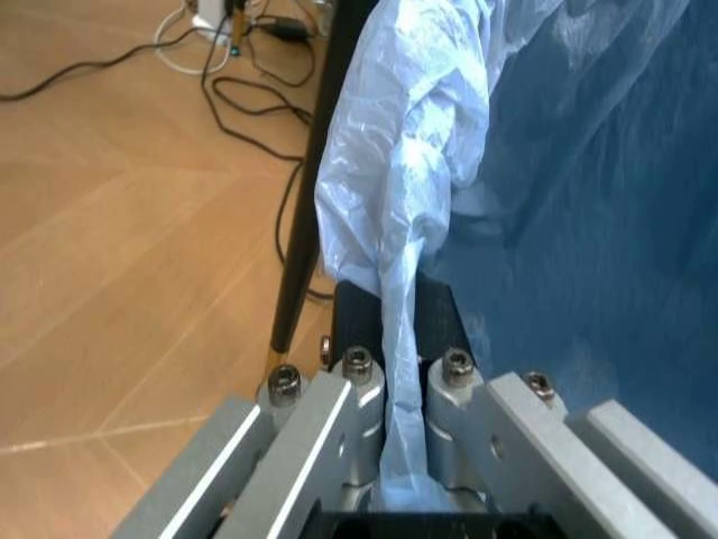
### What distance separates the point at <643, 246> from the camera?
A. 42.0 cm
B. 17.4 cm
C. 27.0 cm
B

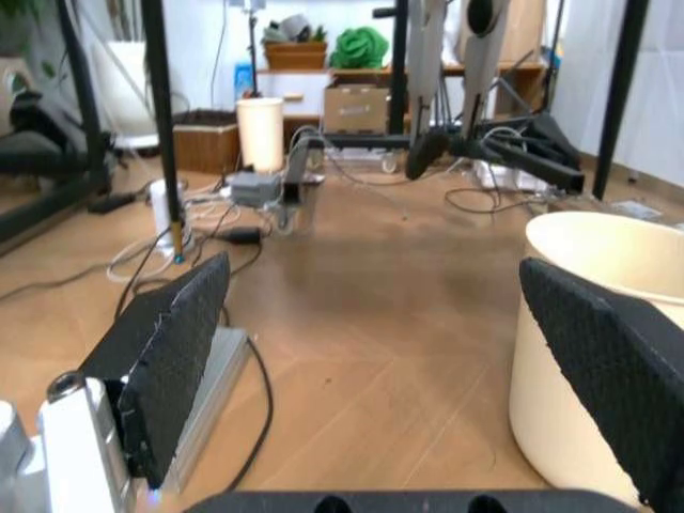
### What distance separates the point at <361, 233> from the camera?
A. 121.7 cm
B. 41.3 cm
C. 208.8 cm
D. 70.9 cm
A

